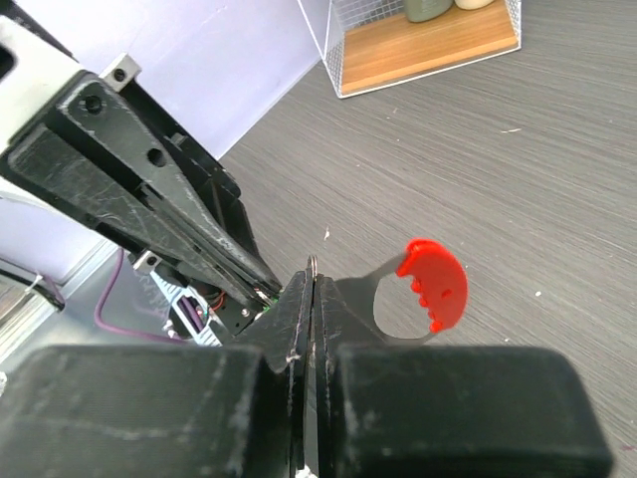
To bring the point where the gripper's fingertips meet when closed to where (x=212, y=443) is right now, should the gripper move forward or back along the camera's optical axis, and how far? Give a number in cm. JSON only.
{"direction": "back", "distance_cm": 11.3}

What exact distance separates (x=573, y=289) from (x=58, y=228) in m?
0.793

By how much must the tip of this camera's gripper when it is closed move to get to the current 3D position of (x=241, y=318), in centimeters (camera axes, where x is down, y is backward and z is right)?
(9.2, -38.9, -10.6)

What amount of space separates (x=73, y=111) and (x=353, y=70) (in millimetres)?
631

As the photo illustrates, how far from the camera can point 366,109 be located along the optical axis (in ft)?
2.178

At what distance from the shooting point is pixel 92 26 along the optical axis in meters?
0.582

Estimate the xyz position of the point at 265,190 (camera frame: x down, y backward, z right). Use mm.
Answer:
(-81, -662, -93)

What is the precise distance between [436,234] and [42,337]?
0.702 metres

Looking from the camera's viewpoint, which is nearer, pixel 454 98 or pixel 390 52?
pixel 454 98

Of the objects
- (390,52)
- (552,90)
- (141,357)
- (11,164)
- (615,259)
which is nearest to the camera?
(141,357)

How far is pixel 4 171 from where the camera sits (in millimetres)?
161

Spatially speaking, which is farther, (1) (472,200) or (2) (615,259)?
(1) (472,200)

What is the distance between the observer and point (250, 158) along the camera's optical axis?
0.721 meters

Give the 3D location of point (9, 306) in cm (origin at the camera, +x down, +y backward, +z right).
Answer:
(13.8, -78.9, -63.5)

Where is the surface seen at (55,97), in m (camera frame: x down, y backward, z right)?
(-0.059, -0.161, -0.110)

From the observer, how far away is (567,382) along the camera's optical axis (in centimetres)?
3.3

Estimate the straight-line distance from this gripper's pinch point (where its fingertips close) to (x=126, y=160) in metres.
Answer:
0.100

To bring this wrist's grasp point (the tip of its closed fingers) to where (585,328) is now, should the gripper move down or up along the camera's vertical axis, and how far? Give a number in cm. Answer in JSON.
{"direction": "down", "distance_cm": 7.1}

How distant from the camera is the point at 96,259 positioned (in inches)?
29.11

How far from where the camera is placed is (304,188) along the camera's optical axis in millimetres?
628

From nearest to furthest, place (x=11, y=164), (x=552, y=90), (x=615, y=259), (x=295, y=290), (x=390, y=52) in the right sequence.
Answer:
1. (x=295, y=290)
2. (x=11, y=164)
3. (x=615, y=259)
4. (x=552, y=90)
5. (x=390, y=52)

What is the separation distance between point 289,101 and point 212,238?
64.6 cm

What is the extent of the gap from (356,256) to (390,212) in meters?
0.078

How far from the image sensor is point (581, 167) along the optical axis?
0.464 metres

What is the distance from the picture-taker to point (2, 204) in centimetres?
62.0

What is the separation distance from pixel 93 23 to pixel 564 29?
0.712 meters

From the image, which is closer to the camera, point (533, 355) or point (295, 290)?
point (533, 355)
